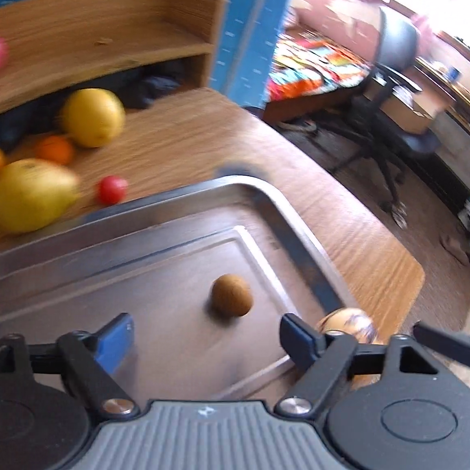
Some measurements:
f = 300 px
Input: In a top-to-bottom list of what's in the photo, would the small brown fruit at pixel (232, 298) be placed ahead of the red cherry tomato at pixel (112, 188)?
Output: no
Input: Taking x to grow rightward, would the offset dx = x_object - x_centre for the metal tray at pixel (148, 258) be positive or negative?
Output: negative
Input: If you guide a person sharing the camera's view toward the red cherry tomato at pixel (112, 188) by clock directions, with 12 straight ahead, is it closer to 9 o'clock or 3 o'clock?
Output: 9 o'clock
